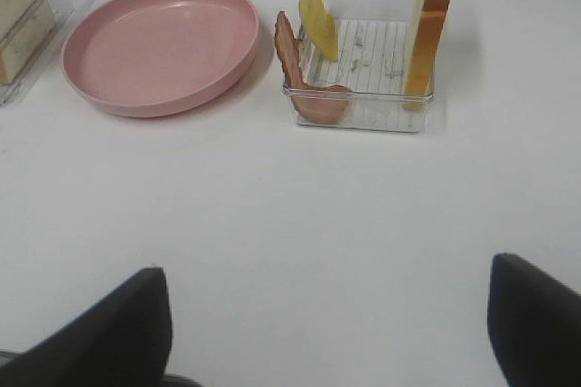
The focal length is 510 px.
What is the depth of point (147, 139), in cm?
48.8
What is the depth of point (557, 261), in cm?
38.2
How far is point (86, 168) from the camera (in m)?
0.47
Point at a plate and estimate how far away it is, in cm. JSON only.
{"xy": [158, 44], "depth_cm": 56.9}
